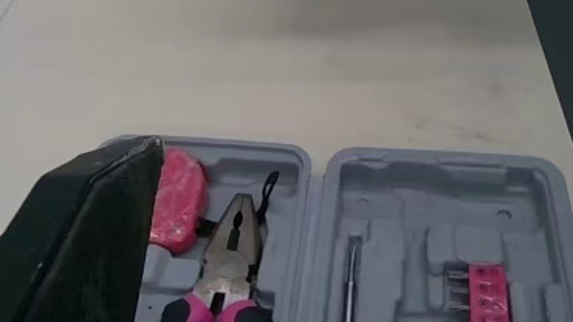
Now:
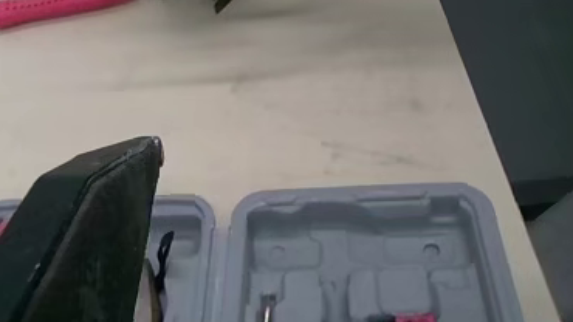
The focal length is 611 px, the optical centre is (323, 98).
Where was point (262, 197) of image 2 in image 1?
[354, 152]
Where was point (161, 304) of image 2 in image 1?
[262, 234]
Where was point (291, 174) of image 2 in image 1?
[378, 138]
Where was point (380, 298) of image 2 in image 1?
[455, 247]
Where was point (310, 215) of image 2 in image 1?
[395, 173]
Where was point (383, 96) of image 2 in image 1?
[466, 78]
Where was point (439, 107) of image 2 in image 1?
[518, 92]
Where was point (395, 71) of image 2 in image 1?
[479, 57]
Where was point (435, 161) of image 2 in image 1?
[512, 139]
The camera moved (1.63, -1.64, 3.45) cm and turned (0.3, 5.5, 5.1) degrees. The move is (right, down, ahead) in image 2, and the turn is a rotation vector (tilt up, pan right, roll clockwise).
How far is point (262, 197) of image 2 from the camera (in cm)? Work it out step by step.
In image 1: (354, 152)
Lens distortion: small
With the camera's turn undone = (354, 152) rotated by (-0.3, -5.5, -5.1) degrees = (300, 155)
Parallax in y = 155 - 197 = -42 px
Pixels from centre = 155 - 98 = 57 px
Depth = (focal length · move down - pixels from centre · move ahead) / parallax = (611 · (-1.64) - 57 · 3.45) / (-42) = (-1002.04 - 196.65) / (-42) = -1198.69 / (-42) = 28.5 cm
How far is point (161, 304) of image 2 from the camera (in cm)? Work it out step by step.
In image 1: (262, 234)
Lens distortion: small
With the camera's turn undone = (262, 234) rotated by (-0.3, -5.5, -5.1) degrees = (215, 247)
Parallax in y = 247 - 304 = -57 px
Pixels from centre = 247 - 98 = 149 px
Depth = (focal length · move down - pixels from centre · move ahead) / parallax = (611 · (-1.64) - 149 · 3.45) / (-57) = (-1002.04 - 514.05) / (-57) = -1516.09 / (-57) = 26.6 cm
